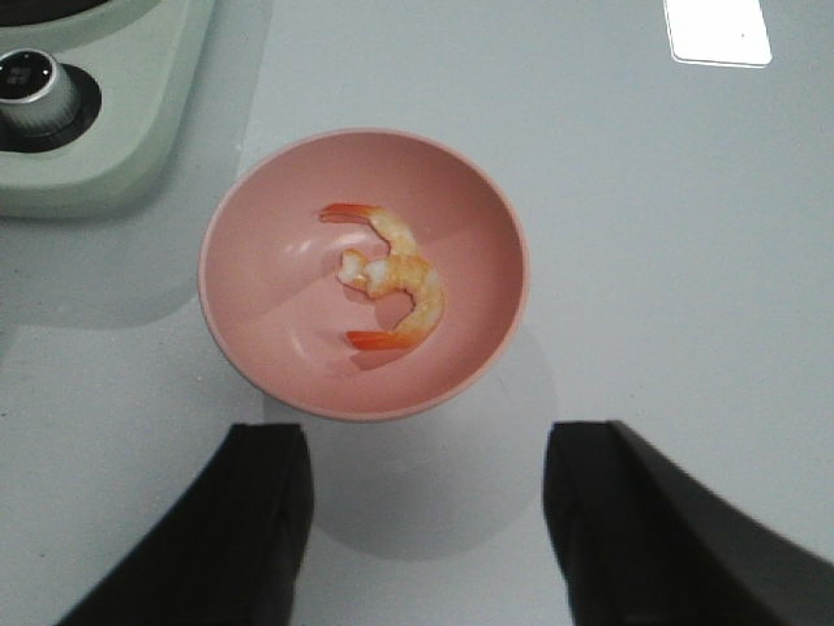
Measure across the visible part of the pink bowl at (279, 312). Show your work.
Physical span ≈ 13.6 cm
Edges: (200, 275), (528, 275)
Apparent span = 528 − 200 = 328 px
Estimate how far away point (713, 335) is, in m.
0.326
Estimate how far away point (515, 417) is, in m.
0.302
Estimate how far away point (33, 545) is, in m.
0.269
